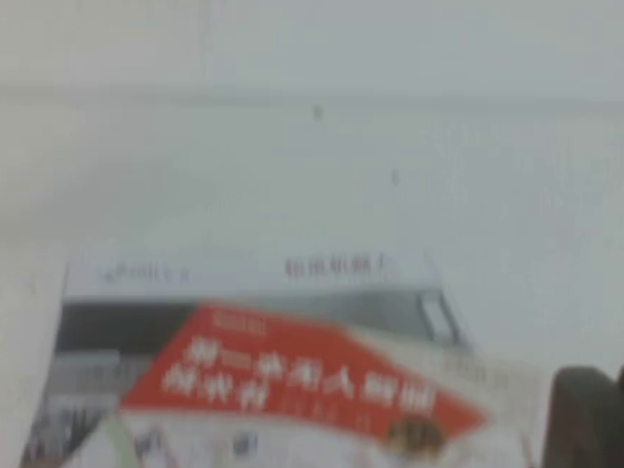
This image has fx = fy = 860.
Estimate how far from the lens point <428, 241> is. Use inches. About 19.9 inches.
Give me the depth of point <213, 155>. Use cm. Point <213, 155> sits about 61.0 centimetres away.
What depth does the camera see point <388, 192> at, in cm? About 56.1 centimetres from the camera.
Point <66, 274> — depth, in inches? 18.3 inches, roughly.
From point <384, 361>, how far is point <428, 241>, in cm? It's about 13.0 centimetres.
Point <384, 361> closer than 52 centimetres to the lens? yes
